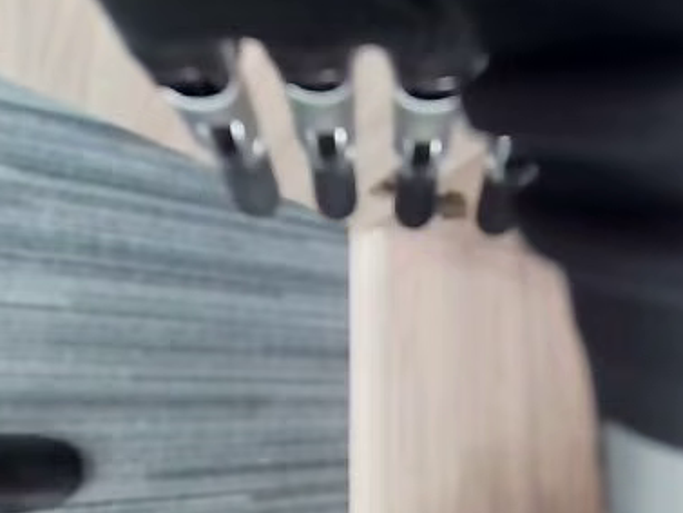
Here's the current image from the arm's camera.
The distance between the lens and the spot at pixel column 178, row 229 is 0.61 meters.
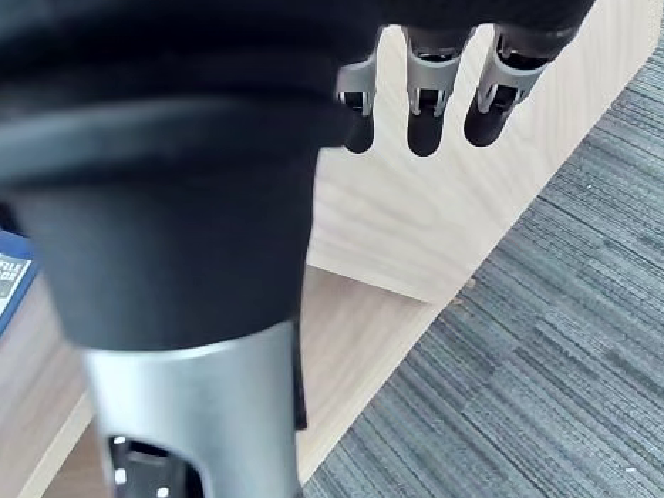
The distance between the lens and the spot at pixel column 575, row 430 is 0.52 meters.
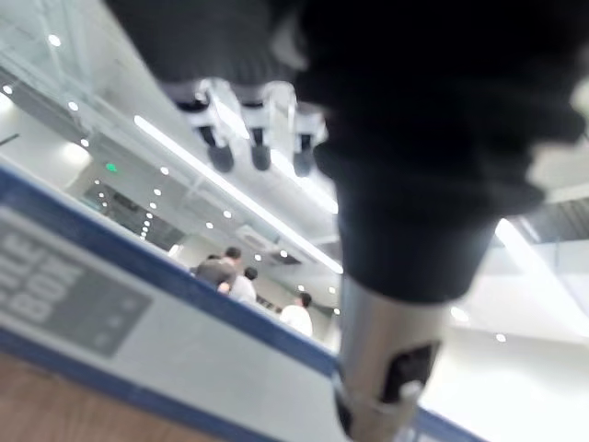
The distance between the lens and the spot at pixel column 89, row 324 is 0.08 meters.
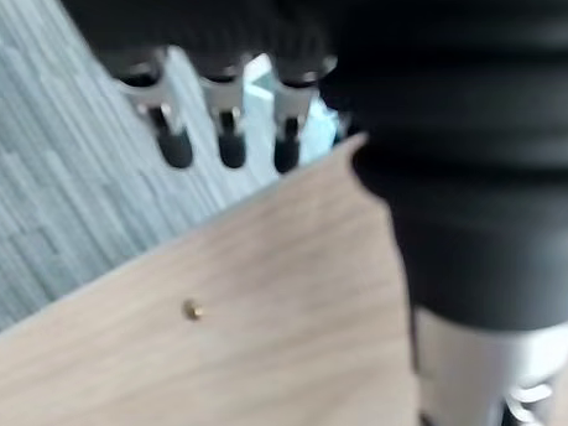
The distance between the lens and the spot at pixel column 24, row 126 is 0.93 meters.
